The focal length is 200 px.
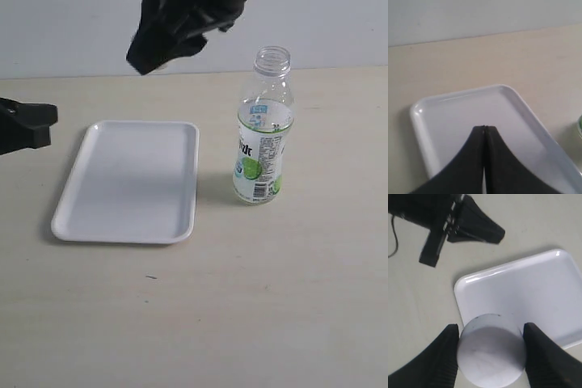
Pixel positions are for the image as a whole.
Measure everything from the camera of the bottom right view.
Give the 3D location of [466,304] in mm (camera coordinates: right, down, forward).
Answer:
(-36, 26, 389)

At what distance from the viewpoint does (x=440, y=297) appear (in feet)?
1.300

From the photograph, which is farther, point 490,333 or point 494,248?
point 494,248

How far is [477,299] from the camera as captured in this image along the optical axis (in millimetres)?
393

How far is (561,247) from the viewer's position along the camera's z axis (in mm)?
427

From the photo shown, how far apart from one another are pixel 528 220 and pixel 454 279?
0.217 m

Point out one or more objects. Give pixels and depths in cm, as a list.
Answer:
- bottle cap (491, 355): 10.0 cm

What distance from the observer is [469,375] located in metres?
0.069

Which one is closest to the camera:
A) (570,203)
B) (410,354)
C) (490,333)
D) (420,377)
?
(420,377)

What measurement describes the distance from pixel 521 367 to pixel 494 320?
3.8 centimetres

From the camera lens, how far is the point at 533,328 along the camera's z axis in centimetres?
10.5

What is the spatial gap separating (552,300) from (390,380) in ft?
1.180

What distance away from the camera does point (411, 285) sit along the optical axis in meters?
0.406

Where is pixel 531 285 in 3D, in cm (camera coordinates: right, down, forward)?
(9.3, -1.1, 39.9)

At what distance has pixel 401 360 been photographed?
36.1 centimetres

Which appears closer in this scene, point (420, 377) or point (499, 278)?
point (420, 377)

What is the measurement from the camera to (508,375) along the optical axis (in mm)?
68

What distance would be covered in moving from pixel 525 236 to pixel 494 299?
0.537 feet
